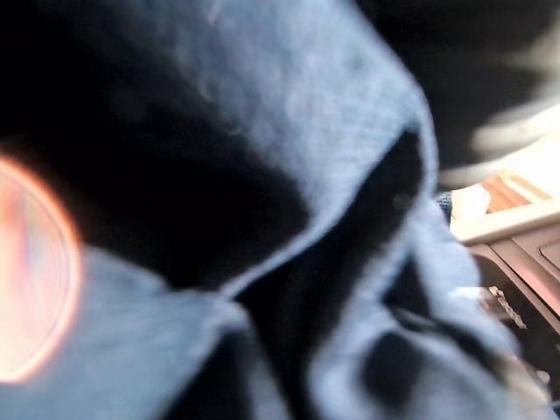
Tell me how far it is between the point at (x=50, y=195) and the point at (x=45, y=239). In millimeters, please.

Approximately 11 mm.

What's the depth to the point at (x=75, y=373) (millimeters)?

Approximately 60 mm.

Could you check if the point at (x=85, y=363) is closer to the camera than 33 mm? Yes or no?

No.

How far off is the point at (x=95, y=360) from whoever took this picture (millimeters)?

Approximately 62 mm.

